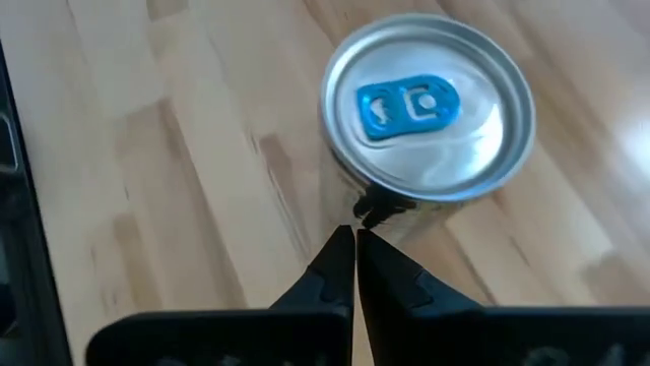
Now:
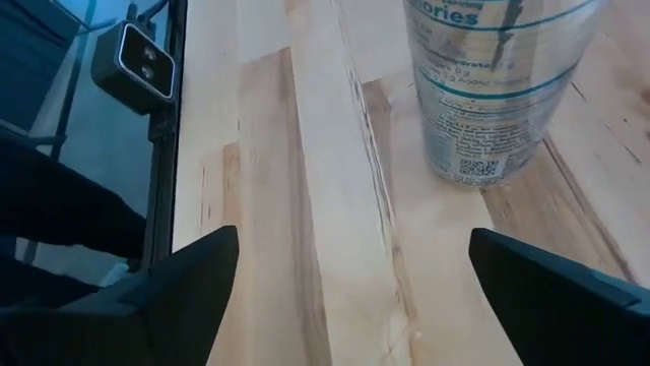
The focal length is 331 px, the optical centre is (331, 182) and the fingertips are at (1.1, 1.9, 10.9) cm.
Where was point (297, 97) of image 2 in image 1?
[192, 159]
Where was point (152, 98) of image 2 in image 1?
out of view
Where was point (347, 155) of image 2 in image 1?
[260, 213]
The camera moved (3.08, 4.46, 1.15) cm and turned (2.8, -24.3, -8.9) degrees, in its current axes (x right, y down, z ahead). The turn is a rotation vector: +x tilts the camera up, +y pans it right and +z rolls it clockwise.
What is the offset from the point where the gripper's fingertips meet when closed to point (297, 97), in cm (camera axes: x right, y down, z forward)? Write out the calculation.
In image 1: (192, 159)
Lens distortion: small
Without the rotation = (192, 159) rotated by (-2.8, 24.3, 8.9) degrees = (343, 167)
Disparity in y = 167 - 97 = 70 px
Pixels from centre = 167 - 182 = -15 px
Depth = (focal length * move down - pixels from centre * move ahead) / disparity = (331 * 4.46 - (-15) * 1.15) / 70 = (1476.26 - (-17.25)) / 70 = 1493.51 / 70 = 21.3 cm
Right of the camera = (x - centre x) * depth / focal length = (297 - 331) * 21.3 / 331 = -2.2 cm
Down from the camera = (y - centre y) * depth / focal length = (97 - 182) * 21.3 / 331 = -5.5 cm
Offset = (right, down, depth) - fingertips = (-2.2, -5.5, 21.3) - (1.1, 1.9, 10.9) = (-3.3, -7.4, 10.4) cm
Is that point where the fingertips would close? no
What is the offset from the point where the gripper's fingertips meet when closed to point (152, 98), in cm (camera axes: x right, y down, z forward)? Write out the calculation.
In image 1: out of view, so can't triangulate
Estimated depth ~ 23.3 cm
Right of the camera = (x - centre x) * depth / focal length = (152 - 331) * 23.3 / 331 = -12.6 cm
Down from the camera = (y - centre y) * depth / focal length = (98 - 182) * 23.3 / 331 = -5.9 cm
Offset = (right, down, depth) - fingertips = (-12.6, -5.9, 23.3) - (1.1, 1.9, 10.9) = (-13.7, -7.8, 12.4) cm
Is that point where the fingertips would close? no
